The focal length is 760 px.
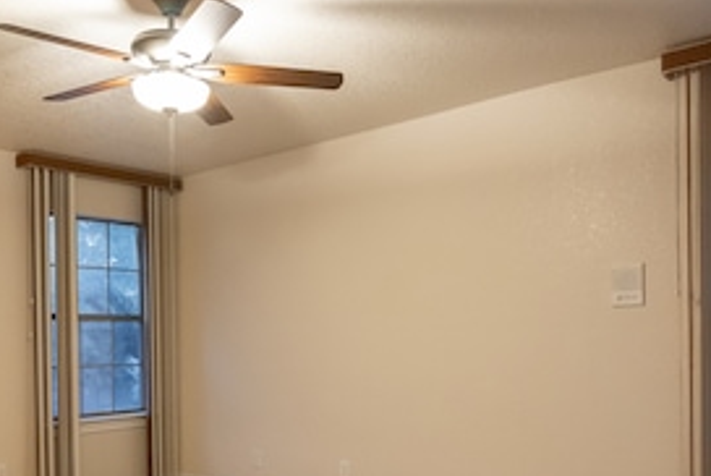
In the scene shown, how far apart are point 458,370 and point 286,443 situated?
1.54m

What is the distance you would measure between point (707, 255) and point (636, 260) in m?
0.38

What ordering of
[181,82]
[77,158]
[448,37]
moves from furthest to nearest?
[77,158]
[448,37]
[181,82]

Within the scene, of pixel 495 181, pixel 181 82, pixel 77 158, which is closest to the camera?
pixel 181 82

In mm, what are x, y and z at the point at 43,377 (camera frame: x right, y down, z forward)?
(-2238, 999, 5123)

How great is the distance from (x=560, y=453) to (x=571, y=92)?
1.96 meters

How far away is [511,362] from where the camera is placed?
4414 mm

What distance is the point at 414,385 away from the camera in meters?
4.80

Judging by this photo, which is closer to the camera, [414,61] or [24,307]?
[414,61]

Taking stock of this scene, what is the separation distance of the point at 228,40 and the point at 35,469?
3.36 metres

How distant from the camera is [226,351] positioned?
584 cm

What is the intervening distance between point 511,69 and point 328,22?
1165 mm

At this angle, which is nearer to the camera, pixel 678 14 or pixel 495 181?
pixel 678 14

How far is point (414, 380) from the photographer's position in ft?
15.8

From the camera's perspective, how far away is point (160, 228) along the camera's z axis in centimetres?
613

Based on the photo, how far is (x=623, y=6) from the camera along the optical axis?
3483 millimetres

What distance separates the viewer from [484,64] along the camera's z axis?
4.10 meters

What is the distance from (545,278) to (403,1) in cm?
180

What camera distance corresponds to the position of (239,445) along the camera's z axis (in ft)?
18.6

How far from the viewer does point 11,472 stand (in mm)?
4947

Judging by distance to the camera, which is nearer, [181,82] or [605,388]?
[181,82]

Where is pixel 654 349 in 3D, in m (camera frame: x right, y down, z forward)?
(1.50, 0.59, 3.98)

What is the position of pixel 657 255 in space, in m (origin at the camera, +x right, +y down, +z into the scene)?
(1.50, 0.12, 4.03)
